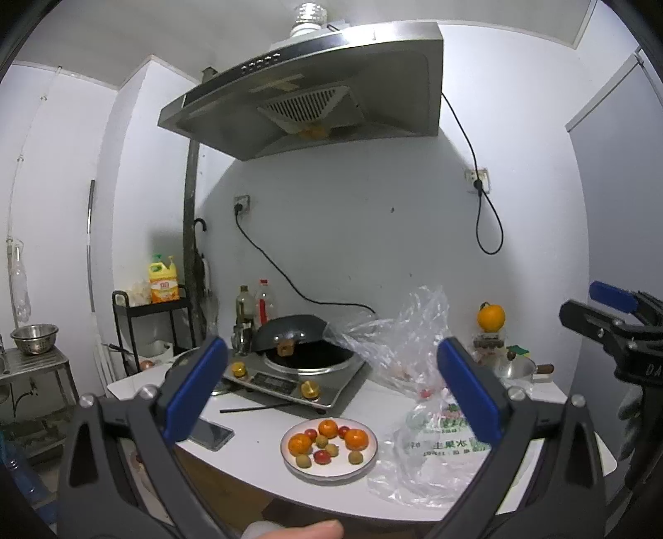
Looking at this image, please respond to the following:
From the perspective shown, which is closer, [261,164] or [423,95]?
[423,95]

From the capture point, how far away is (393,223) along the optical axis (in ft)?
2.94

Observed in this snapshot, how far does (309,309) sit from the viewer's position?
1.01 meters

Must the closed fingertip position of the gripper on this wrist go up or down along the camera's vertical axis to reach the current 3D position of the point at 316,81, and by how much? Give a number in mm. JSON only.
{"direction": "up", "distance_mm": 567}

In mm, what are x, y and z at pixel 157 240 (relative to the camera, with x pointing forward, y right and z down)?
(1087, -893, -141)

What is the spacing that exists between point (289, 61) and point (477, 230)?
2.554 ft

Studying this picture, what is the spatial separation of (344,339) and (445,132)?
0.84 meters

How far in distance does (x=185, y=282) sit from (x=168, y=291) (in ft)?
0.43

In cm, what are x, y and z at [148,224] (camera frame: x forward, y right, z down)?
(102.9, -91.6, -21.7)

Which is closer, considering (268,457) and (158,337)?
(268,457)

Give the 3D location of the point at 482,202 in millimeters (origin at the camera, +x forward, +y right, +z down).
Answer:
(781, 554, -237)

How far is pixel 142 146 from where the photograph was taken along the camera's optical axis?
3.074 feet

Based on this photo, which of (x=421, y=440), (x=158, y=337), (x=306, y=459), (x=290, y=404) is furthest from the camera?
(x=158, y=337)

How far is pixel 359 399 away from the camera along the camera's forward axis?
59.8 centimetres

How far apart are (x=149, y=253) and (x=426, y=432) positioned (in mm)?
1336

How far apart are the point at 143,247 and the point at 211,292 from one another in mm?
426

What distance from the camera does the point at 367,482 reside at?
0.996 ft

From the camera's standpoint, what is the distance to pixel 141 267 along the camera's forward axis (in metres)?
0.99

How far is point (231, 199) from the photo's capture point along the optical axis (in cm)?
113.9

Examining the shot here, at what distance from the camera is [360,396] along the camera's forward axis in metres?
0.61

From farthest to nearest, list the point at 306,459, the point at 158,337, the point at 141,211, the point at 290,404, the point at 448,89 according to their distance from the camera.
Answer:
the point at 158,337 → the point at 141,211 → the point at 448,89 → the point at 290,404 → the point at 306,459

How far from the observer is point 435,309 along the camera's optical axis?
615 millimetres

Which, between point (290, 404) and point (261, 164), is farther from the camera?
point (261, 164)

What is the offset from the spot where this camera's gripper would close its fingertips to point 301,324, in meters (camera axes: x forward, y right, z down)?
(0.642, -0.088, 0.139)

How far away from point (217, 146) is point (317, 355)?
90.4 cm

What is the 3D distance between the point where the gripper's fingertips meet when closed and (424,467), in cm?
40.5

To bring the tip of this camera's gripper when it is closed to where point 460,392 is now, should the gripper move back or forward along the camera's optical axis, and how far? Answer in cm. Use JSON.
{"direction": "back", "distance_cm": 4.4}
